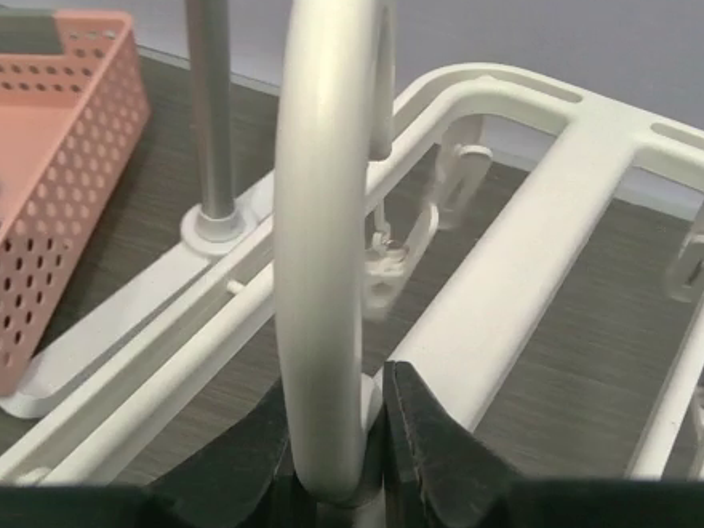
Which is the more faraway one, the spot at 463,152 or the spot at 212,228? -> the spot at 212,228
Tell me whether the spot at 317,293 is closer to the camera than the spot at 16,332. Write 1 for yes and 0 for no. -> 1
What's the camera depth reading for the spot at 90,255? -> roughly 510 mm
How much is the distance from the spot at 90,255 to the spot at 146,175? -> roughly 90 mm
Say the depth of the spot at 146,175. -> roughly 566 mm
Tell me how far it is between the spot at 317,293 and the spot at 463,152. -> roughly 206 mm
